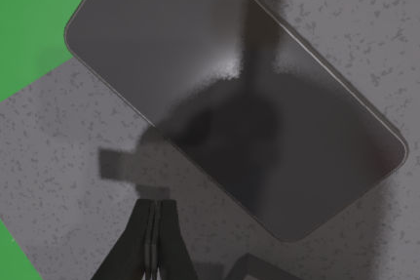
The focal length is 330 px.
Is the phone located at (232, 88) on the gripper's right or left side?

Confirmed: right.

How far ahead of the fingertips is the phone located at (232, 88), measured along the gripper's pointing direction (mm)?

Something like 17 millimeters.

